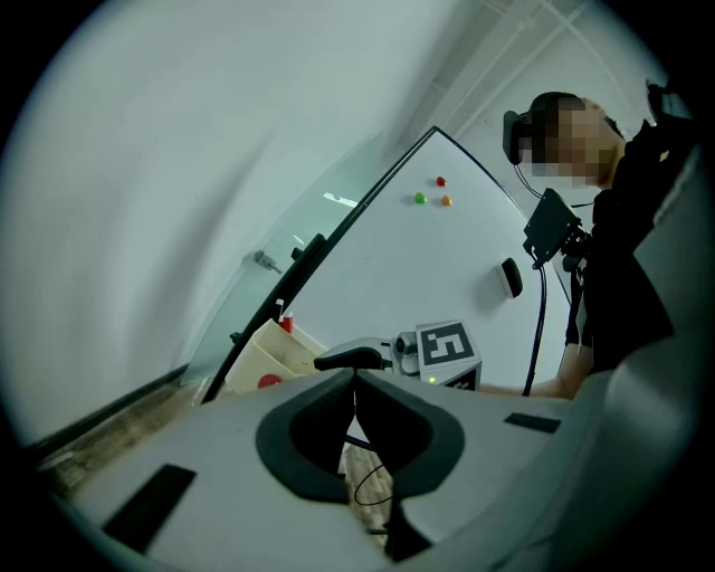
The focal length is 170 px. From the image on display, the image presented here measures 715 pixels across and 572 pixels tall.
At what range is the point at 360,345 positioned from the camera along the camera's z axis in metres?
0.24

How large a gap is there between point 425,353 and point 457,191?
43.8 cm

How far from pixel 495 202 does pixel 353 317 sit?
1.797ft

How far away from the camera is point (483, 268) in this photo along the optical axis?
373 millimetres

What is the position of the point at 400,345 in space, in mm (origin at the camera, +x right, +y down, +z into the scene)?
(54, 74, 198)

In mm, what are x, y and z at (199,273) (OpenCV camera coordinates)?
(-624, -49, 526)

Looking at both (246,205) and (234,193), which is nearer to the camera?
(234,193)

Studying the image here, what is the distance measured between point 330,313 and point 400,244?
0.20 metres

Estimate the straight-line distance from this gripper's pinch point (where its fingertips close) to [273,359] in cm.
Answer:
14.5

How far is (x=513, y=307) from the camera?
384 mm

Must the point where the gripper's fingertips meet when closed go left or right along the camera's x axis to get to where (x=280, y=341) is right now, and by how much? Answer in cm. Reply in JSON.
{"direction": "left", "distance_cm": 12.4}

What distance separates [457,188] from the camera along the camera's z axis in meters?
0.38

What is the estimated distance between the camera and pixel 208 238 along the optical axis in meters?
0.48

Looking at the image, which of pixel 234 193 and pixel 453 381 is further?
pixel 234 193

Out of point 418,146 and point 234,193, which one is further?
point 234,193

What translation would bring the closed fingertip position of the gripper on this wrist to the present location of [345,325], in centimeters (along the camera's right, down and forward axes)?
(-2.8, 2.2, 20.1)

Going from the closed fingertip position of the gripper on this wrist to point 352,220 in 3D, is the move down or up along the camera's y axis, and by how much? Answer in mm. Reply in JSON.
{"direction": "up", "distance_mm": 184}

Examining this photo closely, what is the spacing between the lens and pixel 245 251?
0.76m

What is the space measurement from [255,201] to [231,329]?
2.405 ft

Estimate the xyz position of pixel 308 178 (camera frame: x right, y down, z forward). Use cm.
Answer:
(-26.9, -60.8, 84.1)

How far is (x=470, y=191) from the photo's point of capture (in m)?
0.39

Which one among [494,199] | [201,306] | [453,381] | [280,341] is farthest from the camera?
[201,306]

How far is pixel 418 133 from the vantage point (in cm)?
163.6

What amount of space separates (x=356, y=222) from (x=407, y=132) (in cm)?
225.0

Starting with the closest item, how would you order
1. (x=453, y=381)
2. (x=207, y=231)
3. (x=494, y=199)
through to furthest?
(x=453, y=381) → (x=494, y=199) → (x=207, y=231)

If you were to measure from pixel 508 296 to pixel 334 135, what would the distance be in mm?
1042

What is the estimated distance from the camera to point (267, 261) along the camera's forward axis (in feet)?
2.88
